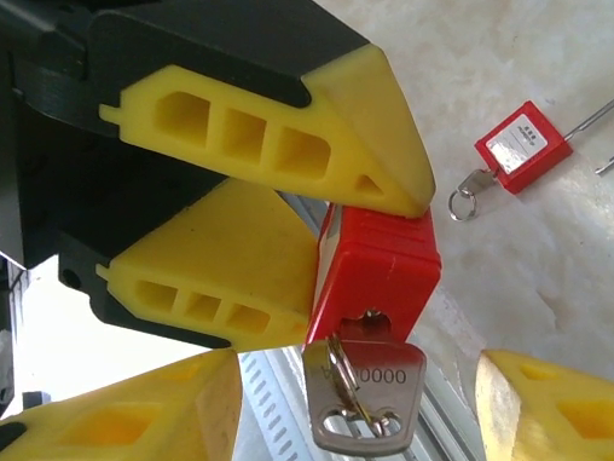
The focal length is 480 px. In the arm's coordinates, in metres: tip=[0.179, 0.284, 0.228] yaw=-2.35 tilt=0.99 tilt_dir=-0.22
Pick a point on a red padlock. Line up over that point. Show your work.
Red padlock: at (377, 259)
Where the gripper would land: (363, 373)
Offset right in the picture ≈ 0.009 m
Offset up in the picture ≈ 0.020 m
Picture right, in the arm's axes = (cos(yaw), sin(yaw)) = (cos(-2.35), sin(-2.35)) = (-0.703, -0.711)
Picture up, in the arm's axes = (-sin(yaw), cos(yaw)) = (0.711, -0.703)
Move = offset right · picture right + offset up · picture up = 0.009 · (-0.703, -0.711) + 0.020 · (0.711, -0.703) = (0.008, -0.020) m
New position = tip + move = (0.179, 0.284) + (0.008, -0.020) = (0.187, 0.264) m
Distance to move = √(0.008² + (-0.020)²) = 0.022 m
Lined up to begin with (within 0.02 m)? 0.022 ≥ 0.02, so no
